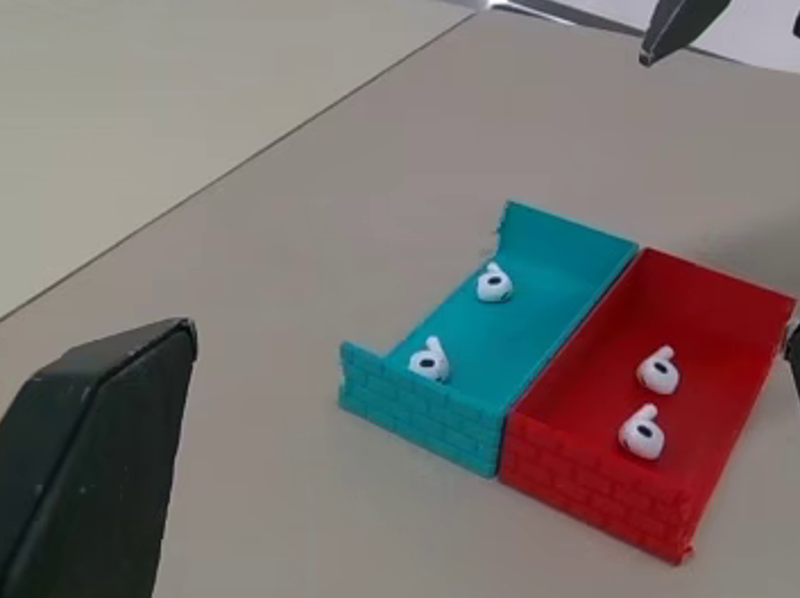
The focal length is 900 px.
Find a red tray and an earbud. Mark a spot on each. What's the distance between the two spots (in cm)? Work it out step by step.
Red tray: at (726, 325), depth: about 39.3 cm
Earbud: at (429, 361), depth: about 36.3 cm
Difference across the image: about 13.2 cm
Depth difference = 39.3 - 36.3 = 3.0 cm
Distance = sqrt(difference across the image^2 + depth difference^2) = sqrt(13.2^2 + 3.0^2) = 13.5 cm
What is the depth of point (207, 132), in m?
0.545
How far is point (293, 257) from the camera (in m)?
0.441
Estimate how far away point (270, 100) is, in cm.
59.1
